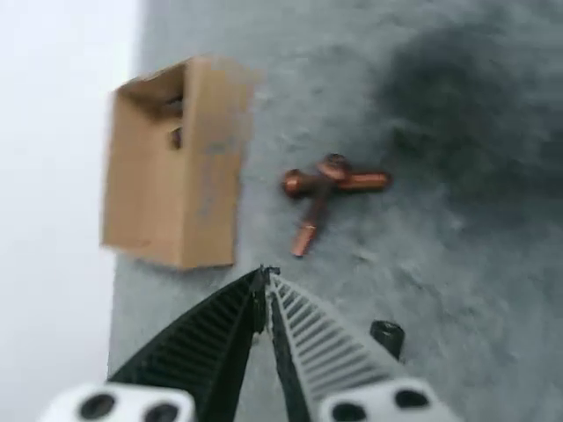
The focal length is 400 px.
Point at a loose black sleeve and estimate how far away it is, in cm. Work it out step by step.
Pixel: (387, 334)
Edges: (374, 321), (402, 346)
Apparent size = √((402 − 374)² + (346 − 321)²) = 38 px
Actual size ≈ 1.9 cm
Depth = focal length × actual size ÷ apparent size = 400 × 1.9 ÷ 38 = 20.0 cm
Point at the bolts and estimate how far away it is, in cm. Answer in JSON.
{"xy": [327, 190], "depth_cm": 23.8}
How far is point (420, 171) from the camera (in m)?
0.21
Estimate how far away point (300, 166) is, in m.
0.28
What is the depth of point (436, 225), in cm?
20.3
